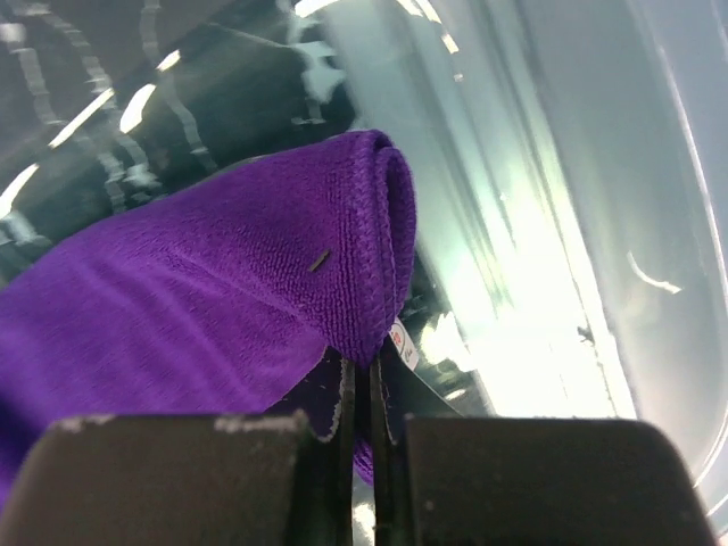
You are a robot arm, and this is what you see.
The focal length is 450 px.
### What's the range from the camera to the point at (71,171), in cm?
18.7 cm

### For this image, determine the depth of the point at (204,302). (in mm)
164 mm

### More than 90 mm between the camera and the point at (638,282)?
Yes

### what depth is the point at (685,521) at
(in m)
0.029 m

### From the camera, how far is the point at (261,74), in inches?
6.6 in

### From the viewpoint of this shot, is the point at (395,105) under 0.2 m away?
Yes

